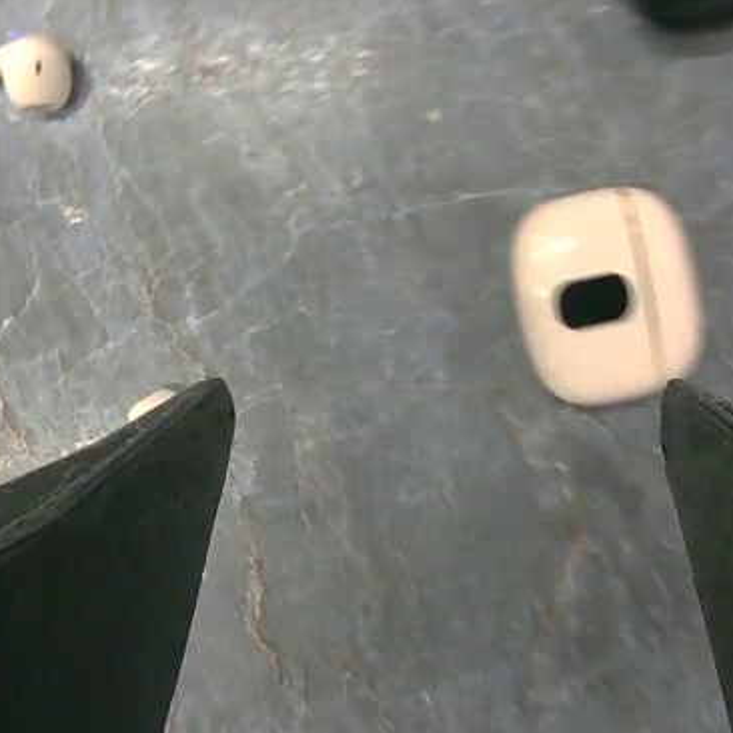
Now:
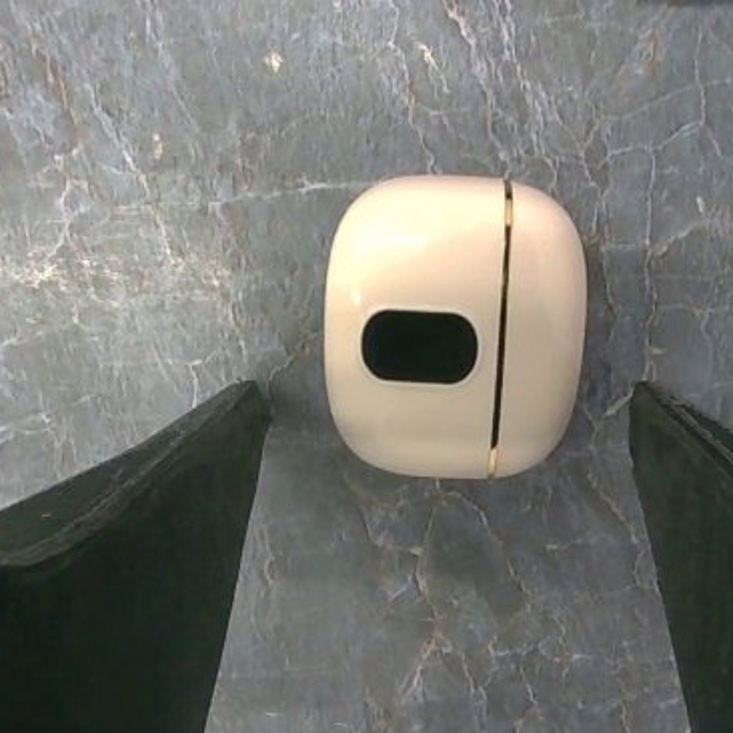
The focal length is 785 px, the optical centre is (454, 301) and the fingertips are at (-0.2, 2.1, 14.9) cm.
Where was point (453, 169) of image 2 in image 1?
[560, 176]
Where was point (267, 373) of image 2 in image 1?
[441, 335]
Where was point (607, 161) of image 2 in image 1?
[662, 161]
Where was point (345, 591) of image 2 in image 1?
[508, 505]
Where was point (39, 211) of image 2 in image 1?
[276, 231]
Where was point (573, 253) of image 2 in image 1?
[676, 225]
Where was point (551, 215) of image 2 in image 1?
[656, 202]
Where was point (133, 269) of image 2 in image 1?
[341, 267]
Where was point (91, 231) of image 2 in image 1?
[312, 242]
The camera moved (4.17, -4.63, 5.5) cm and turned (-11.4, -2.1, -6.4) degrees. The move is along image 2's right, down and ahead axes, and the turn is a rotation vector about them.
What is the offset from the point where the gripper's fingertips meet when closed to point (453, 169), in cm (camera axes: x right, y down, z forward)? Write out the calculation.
Same point in image 1: (560, 176)
Lens distortion: small
With the camera's turn undone = (560, 176) rotated by (11.4, 2.1, 6.4) degrees = (619, 23)
Parallax in x = 619 - 453 = 166 px
Pixels from centre = 619 - 454 = 165 px
Depth = (focal length * move right - pixels from centre * move ahead) / parallax = (785 * 4.17 - 165 * 5.5) / 166 = (3273.45 - 907.5) / 166 = 2365.95 / 166 = 14.3 cm
Right of the camera = (x - centre x) * depth / focal length = (453 - 454) * 14.3 / 785 = 0.0 cm
Down from the camera = (y - centre y) * depth / focal length = (169 - 301) * 14.3 / 785 = -2.4 cm
From the fingertips = (right, down, depth) - fingertips = (0.0, -2.4, 14.3) - (-0.2, 2.1, 14.9) = (0.2, -4.5, -0.6) cm
Is that point where the fingertips would close? no
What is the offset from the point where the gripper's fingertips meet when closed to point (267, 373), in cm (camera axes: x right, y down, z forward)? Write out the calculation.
Same point in image 1: (441, 335)
Lens distortion: small
With the camera's turn undone = (441, 335) rotated by (11.4, 2.1, 6.4) degrees = (475, 178)
Parallax in x = 475 - 267 = 208 px
Pixels from centre = 475 - 454 = 21 px
Depth = (focal length * move right - pixels from centre * move ahead) / parallax = (785 * 4.17 - 21 * 5.5) / 208 = (3273.45 - 115.5) / 208 = 3157.95 / 208 = 15.2 cm
Right of the camera = (x - centre x) * depth / focal length = (267 - 454) * 15.2 / 785 = -3.6 cm
Down from the camera = (y - centre y) * depth / focal length = (373 - 301) * 15.2 / 785 = 1.4 cm
From the fingertips = (right, down, depth) - fingertips = (-3.6, 1.4, 15.2) - (-0.2, 2.1, 14.9) = (-3.4, -0.7, 0.3) cm
Is that point where the fingertips would close? maybe
